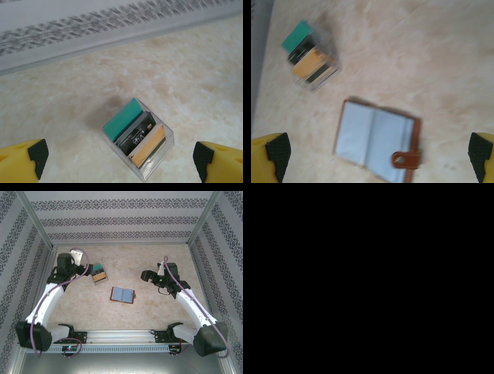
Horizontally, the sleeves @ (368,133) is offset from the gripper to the left.
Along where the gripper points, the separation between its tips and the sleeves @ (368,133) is 6 inches.
